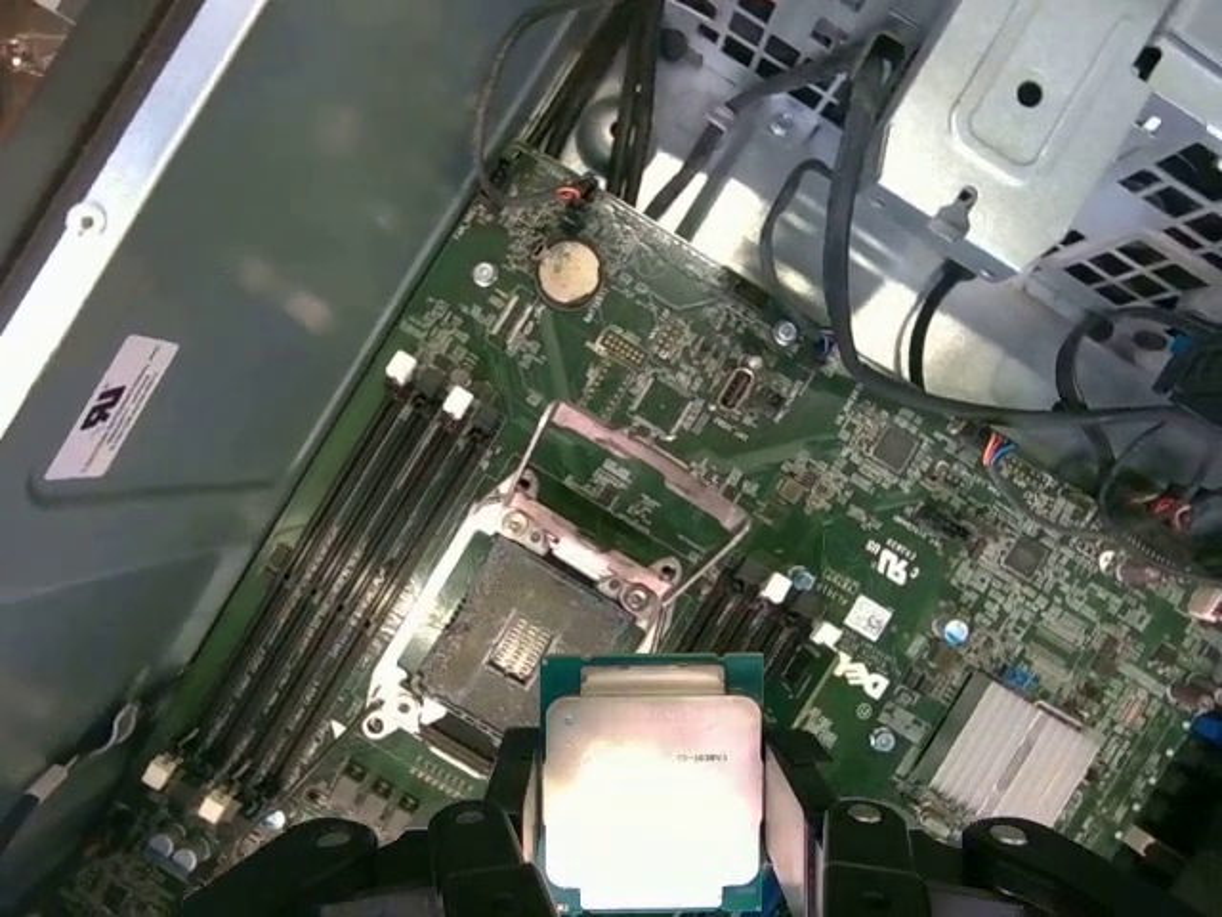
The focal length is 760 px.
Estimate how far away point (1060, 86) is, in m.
0.170
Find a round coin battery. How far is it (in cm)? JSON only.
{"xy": [568, 274], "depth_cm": 24.5}
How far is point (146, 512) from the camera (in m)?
0.173
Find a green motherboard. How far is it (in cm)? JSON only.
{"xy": [898, 575], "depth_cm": 25.6}
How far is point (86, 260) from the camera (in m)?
0.100
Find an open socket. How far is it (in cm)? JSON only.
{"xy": [506, 640], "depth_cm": 25.0}
